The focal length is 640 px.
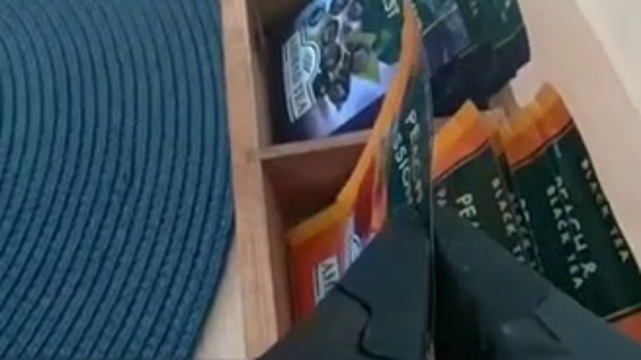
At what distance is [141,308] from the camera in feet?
0.642

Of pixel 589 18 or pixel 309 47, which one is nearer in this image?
pixel 309 47

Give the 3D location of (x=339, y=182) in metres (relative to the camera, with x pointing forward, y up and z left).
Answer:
(0.175, 0.000, -0.005)

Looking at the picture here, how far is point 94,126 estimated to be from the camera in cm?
23.0

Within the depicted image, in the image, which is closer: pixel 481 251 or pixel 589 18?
pixel 481 251

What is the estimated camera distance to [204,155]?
0.723 ft

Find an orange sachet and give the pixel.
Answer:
(389,177)

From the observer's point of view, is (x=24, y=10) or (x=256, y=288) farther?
(x=24, y=10)

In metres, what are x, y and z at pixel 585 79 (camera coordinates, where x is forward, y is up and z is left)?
(0.221, 0.036, -0.096)

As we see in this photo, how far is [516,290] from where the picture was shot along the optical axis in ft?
0.252

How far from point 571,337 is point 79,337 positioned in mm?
164

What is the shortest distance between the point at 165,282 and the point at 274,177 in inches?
2.16

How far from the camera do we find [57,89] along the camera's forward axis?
0.791ft

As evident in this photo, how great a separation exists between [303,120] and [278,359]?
0.431 feet

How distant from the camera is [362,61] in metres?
0.178

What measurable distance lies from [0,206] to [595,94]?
208mm

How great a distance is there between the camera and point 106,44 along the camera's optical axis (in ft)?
0.816

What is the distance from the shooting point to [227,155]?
0.219 meters
